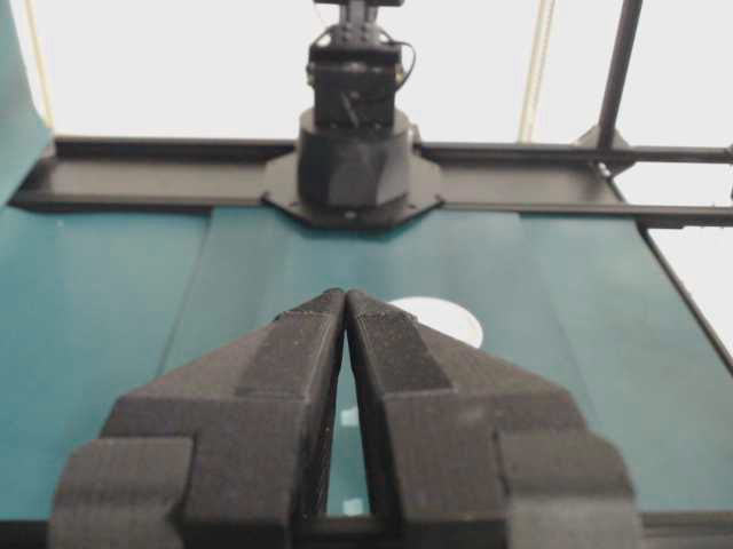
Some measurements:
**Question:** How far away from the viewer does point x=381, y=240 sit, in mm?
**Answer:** around 733 mm

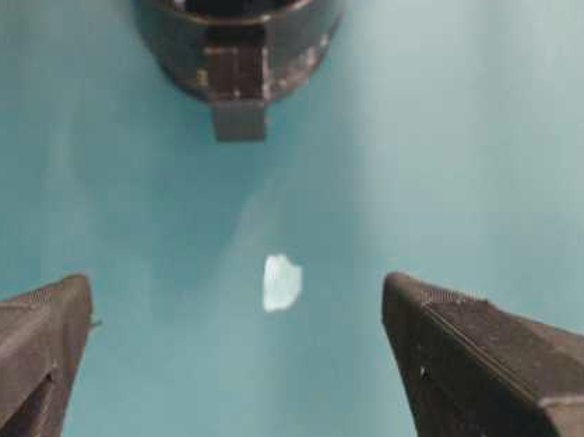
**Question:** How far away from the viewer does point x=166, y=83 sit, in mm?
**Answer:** around 313 mm

